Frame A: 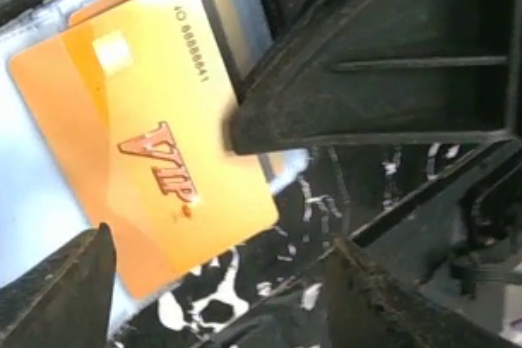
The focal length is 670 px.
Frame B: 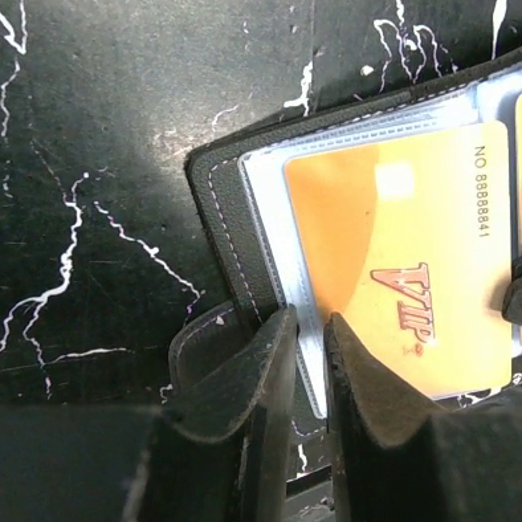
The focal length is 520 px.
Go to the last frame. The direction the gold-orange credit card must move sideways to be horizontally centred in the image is left.
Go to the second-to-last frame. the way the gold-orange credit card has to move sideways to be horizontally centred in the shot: right.
